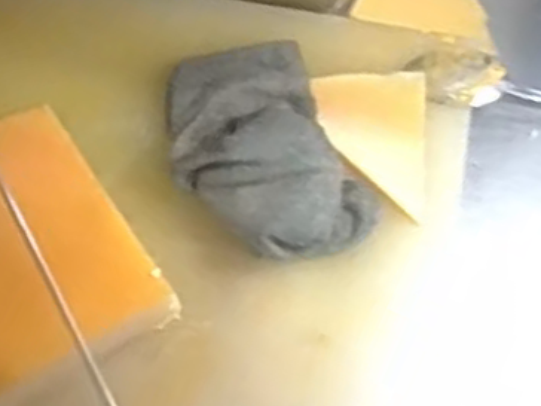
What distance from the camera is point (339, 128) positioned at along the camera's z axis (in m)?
0.60

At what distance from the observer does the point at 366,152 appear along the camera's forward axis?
0.59m

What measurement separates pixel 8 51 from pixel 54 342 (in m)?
0.26

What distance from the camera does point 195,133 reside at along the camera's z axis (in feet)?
1.92

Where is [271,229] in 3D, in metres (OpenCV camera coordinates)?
(0.000, 0.015, 0.536)

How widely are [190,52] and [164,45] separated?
20 mm

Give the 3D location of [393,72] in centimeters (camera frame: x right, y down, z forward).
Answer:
(8.2, -8.8, 62.4)

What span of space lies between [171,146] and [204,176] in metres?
0.04

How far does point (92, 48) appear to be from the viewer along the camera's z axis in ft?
2.06

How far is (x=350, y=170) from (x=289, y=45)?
4.10 inches

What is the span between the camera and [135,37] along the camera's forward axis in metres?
0.63

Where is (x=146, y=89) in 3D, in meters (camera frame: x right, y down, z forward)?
(-0.084, -0.076, 0.613)

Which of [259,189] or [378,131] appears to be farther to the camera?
[378,131]

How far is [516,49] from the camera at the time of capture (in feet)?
2.41

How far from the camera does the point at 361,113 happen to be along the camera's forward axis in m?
0.60

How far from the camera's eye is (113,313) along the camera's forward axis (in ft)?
1.49

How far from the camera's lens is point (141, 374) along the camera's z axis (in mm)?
551

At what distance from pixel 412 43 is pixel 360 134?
0.08 m

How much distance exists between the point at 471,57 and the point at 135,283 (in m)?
0.30
